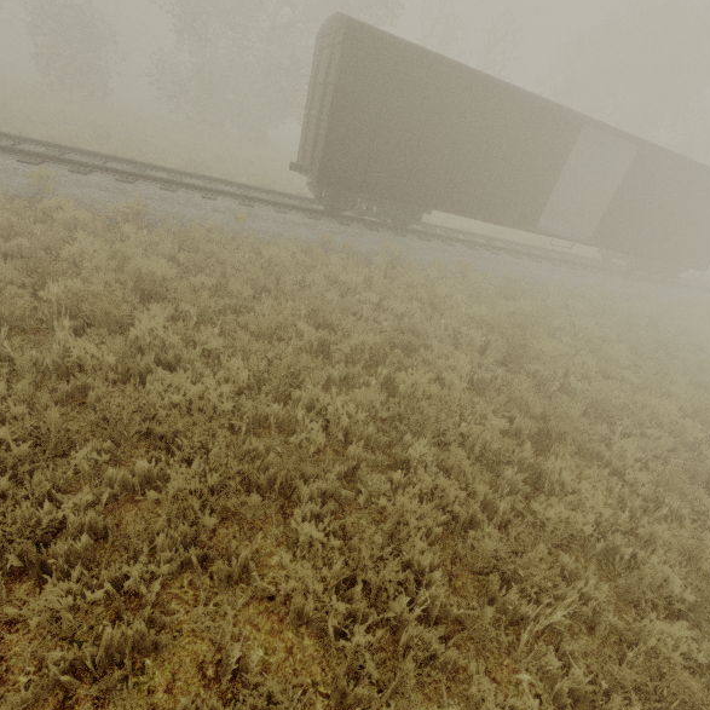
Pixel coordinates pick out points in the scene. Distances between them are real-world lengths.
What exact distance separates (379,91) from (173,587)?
11.0 m

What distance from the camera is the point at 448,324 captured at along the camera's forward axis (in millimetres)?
8419

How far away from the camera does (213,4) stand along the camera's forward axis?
22.0 m

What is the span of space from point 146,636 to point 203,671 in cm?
49

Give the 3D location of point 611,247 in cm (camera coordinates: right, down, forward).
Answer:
(1011, -425, 1478)

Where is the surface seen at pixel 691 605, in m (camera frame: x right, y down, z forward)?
(3.49, 2.59, 3.97)

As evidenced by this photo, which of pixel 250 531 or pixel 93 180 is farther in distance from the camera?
pixel 93 180

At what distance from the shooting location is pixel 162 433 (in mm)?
3884

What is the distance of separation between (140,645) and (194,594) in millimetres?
484

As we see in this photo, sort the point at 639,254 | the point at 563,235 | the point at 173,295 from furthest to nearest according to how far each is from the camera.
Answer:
the point at 639,254, the point at 563,235, the point at 173,295

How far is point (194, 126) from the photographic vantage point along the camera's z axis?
24748 millimetres

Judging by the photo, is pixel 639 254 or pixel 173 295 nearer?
pixel 173 295

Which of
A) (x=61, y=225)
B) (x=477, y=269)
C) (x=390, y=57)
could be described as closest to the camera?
(x=61, y=225)

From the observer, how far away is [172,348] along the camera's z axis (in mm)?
5405

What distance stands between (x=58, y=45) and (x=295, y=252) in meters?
22.8

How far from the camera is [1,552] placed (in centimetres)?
290

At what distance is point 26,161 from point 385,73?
349 inches

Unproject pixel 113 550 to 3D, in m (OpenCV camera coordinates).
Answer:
(-2.01, 1.63, 3.34)

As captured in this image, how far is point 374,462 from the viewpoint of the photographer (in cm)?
487

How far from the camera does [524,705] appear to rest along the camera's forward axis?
282 centimetres

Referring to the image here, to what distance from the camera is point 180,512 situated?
3.45 meters

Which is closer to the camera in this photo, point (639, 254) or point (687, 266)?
point (639, 254)
